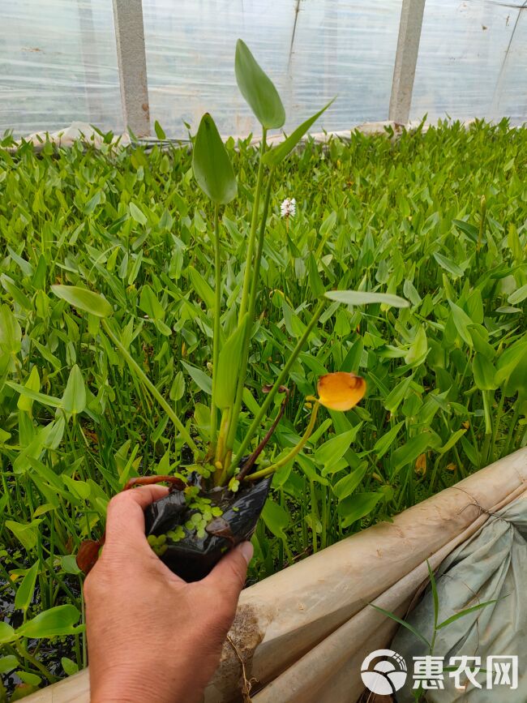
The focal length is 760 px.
Prompt: how long the heart-shaped leaf at <212, 164> is (metres)?
Response: 0.073 m

Prompt: how long the potted plant at <231, 449> is (metres)?
Response: 0.430 m

Prompt: The heart-shaped leaf at <212, 164> — depth (metres)?
Response: 0.612 m

Prompt: Would a 0.46 m slot accommodate the potted plant at <231, 449> widthwise?
Response: yes

Prompt: distance from the green leaf at <229, 367> to the heart-shaped leaf at <212, 164> (metres)?
Response: 0.165 m

